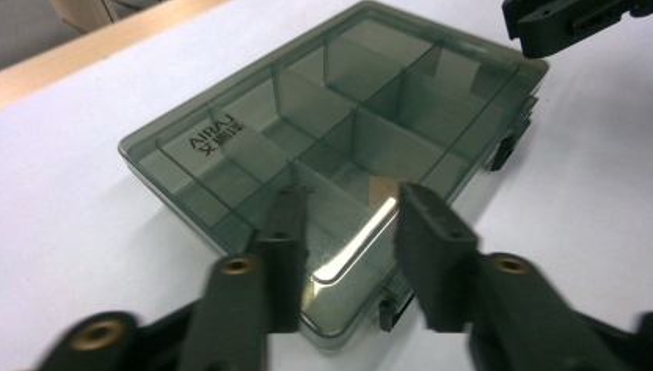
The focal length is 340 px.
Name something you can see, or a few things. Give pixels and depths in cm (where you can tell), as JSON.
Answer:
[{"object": "lid", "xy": [338, 132], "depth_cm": 17.7}, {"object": "brand lettering", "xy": [215, 132]}]

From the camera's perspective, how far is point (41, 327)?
5.97 inches

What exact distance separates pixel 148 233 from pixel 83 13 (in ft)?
5.981

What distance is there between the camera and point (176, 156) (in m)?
0.162

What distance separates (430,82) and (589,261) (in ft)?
0.409

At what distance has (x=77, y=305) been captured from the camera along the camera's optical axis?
158 mm

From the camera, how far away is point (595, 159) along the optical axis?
21.6 centimetres

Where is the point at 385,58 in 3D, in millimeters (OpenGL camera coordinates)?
(36, 78, -209)

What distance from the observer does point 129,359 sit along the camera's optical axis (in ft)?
0.179

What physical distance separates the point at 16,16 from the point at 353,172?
232.5 centimetres

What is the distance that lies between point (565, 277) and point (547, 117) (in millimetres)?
125

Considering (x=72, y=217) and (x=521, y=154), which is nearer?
(x=72, y=217)

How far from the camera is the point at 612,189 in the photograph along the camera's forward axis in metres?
0.201

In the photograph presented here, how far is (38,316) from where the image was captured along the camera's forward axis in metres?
0.154

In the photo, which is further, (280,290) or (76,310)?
(76,310)

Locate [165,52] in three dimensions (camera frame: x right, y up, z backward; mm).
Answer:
(-139, 114, -292)

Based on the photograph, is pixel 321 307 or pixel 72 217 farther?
pixel 72 217

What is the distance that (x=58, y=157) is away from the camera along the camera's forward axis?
0.215 metres
